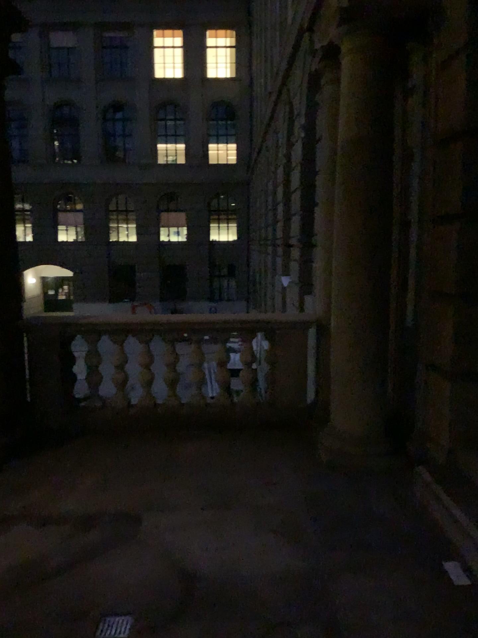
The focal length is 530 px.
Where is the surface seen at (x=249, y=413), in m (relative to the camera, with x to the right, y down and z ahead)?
(0.10, 0.89, 4.65)

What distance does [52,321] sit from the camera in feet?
14.6

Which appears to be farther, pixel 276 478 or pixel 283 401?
pixel 283 401

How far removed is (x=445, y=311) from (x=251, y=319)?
161 cm

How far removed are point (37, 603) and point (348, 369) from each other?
2.38 metres

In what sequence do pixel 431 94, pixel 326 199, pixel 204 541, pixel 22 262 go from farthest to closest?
pixel 22 262, pixel 326 199, pixel 431 94, pixel 204 541

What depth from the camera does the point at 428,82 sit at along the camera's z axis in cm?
351

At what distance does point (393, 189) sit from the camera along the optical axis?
4.29m

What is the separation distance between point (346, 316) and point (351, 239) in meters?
0.54

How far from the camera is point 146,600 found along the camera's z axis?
244 centimetres

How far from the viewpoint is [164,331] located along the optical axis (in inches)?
182

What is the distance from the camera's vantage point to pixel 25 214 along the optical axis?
4516 millimetres

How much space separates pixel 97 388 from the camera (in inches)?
181

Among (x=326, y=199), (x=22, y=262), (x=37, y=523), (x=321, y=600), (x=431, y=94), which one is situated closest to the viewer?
(x=321, y=600)

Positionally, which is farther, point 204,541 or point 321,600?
point 204,541

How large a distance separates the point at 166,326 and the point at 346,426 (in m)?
1.73

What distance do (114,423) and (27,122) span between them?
2.73 m

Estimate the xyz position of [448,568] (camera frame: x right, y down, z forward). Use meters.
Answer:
(1.02, 1.24, 2.56)

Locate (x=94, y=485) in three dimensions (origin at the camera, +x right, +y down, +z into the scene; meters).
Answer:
(-0.96, 1.17, 3.56)

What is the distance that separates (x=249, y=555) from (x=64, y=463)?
178 cm

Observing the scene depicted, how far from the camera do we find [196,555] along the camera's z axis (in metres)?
2.77

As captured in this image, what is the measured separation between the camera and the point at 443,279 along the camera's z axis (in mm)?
3643

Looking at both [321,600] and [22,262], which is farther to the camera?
[22,262]
